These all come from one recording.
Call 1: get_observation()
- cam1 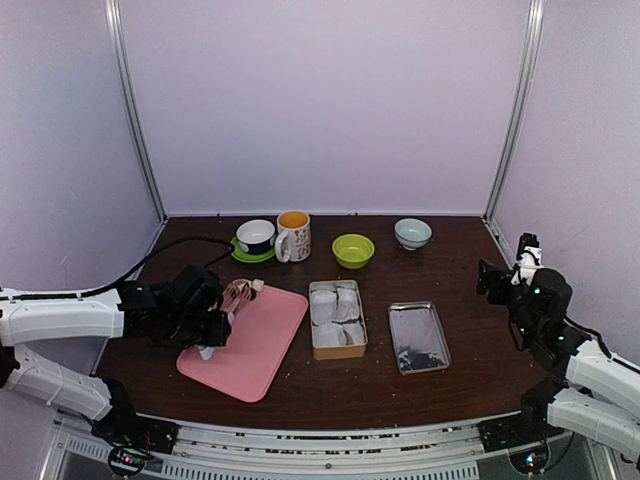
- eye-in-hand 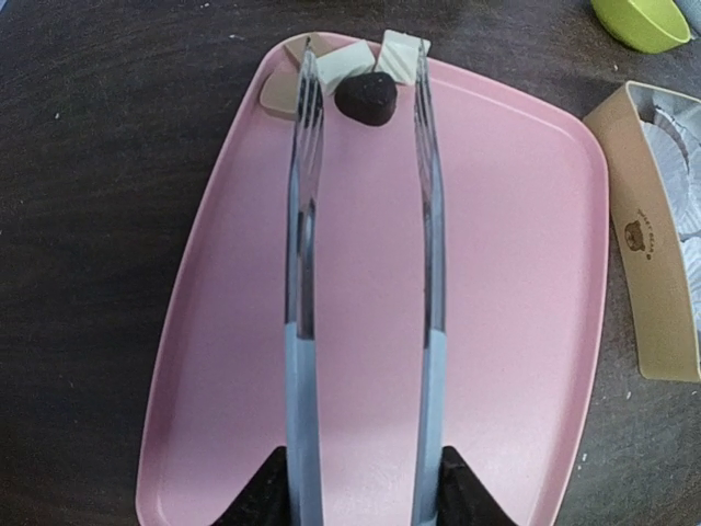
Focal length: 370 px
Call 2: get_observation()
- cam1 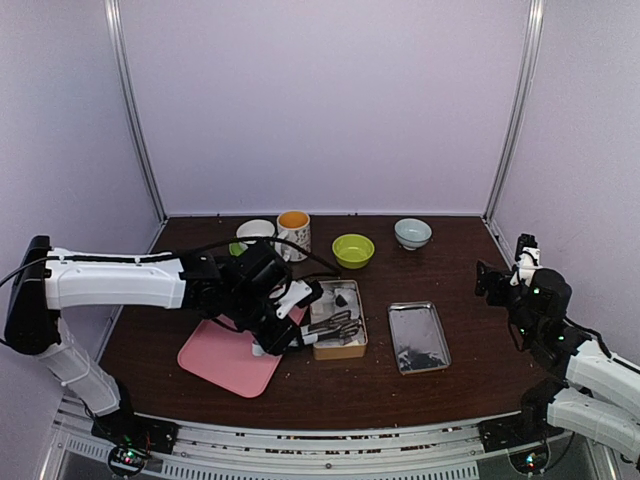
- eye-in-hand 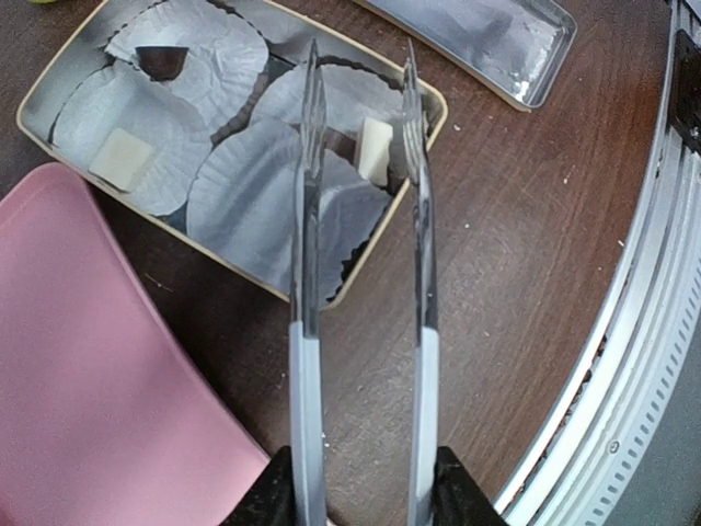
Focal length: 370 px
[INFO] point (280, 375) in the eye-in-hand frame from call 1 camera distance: 16.6 cm
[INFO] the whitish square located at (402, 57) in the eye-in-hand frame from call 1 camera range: 17.8 cm
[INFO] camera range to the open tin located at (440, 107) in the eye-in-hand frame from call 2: 15.4 cm
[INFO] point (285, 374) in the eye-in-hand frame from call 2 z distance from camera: 18.2 cm
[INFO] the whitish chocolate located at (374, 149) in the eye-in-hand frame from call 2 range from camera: 17.2 cm
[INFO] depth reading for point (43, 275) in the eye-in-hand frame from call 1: 16.0 cm
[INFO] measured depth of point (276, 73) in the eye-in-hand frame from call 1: 18.0 cm
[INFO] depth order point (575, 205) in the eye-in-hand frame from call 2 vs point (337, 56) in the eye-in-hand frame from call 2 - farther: point (575, 205) in the eye-in-hand frame from call 2
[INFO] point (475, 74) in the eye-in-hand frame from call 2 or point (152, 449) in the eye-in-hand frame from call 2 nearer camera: point (152, 449) in the eye-in-hand frame from call 2
